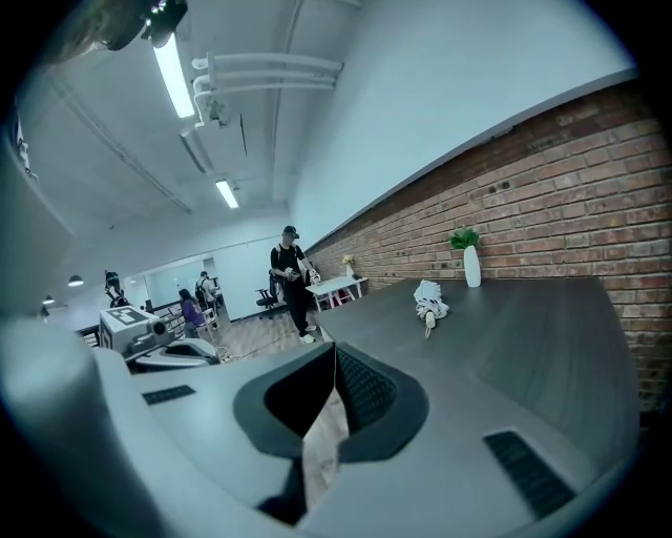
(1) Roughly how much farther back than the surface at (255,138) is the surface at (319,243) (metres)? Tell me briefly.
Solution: Around 1.12 m, I think.
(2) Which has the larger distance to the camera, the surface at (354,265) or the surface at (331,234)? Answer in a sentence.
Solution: The surface at (331,234), it's more distant.
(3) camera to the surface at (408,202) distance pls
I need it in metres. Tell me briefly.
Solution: Roughly 1.05 m.
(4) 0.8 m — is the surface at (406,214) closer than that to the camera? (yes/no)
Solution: No.
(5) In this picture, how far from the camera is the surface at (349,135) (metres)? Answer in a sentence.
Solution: Its depth is about 1.22 m.
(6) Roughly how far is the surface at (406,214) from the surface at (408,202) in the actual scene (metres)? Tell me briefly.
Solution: About 0.10 m, straight-line.
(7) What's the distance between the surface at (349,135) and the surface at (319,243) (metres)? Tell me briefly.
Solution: Roughly 2.13 m in a straight line.
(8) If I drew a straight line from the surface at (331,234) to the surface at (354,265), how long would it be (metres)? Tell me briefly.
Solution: Looks like 0.75 m.
